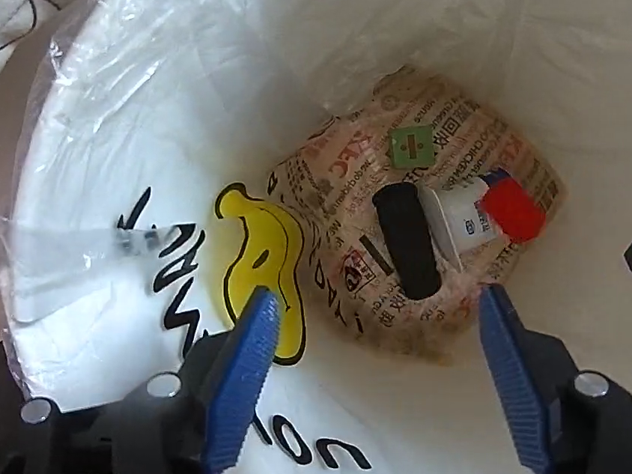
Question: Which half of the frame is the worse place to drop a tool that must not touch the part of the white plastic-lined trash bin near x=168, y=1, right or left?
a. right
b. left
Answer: b

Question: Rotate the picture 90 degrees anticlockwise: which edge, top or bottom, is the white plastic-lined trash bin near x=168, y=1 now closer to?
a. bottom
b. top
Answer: a

